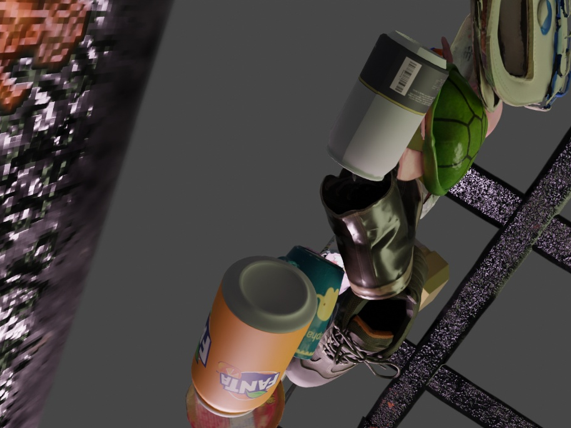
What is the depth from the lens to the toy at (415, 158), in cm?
63.1
